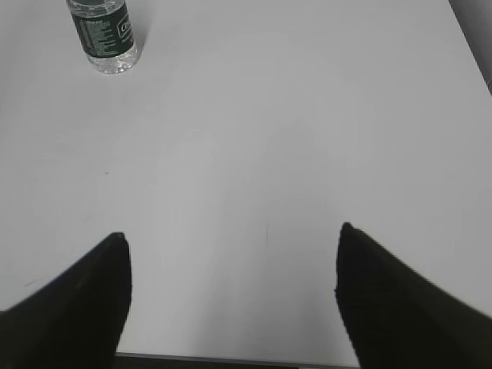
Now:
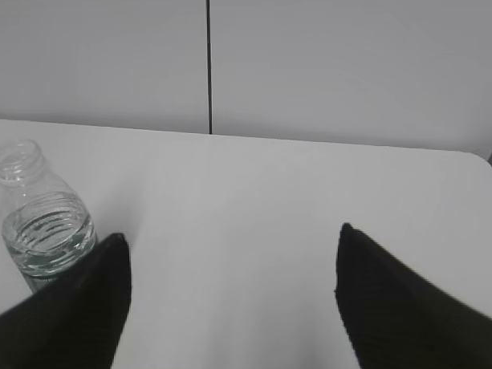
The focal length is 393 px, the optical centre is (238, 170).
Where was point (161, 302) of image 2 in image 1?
[174, 63]
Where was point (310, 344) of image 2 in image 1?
[281, 83]
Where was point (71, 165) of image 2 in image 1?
out of view
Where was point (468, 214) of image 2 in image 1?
[411, 9]
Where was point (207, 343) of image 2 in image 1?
[209, 83]
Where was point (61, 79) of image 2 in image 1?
out of view
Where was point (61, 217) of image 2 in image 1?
out of view
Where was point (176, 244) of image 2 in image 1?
[181, 31]
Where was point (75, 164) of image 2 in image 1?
out of view
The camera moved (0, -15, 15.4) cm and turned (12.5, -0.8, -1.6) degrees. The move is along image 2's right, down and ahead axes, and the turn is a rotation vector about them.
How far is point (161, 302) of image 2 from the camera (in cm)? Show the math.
Match in image 1: (174, 63)
Lens distortion: small
Corrected for the turn = (174, 63) rotated by (-12.5, 0.8, 1.6) degrees = (183, 150)
Parallax in y = 150 - 302 = -152 px
Pixels from centre = 150 - 170 = -20 px
Depth = (focal length × move down - pixels from centre × move ahead) / parallax = (393 × (-15) - (-20) × 15.4) / (-152) = (-5895 - (-308)) / (-152) = -5587 / (-152) = 36.8 cm
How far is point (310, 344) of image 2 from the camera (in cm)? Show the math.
Match in image 1: (281, 83)
Lens distortion: small
Corrected for the turn = (281, 83) rotated by (-12.5, 0.8, 1.6) degrees = (287, 171)
Parallax in y = 171 - 344 = -173 px
Pixels from centre = 171 - 170 = 1 px
Depth = (focal length × move down - pixels from centre × move ahead) / parallax = (393 × (-15) - 1 × 15.4) / (-173) = (-5895 - 15.4) / (-173) = -5910.4 / (-173) = 34.2 cm
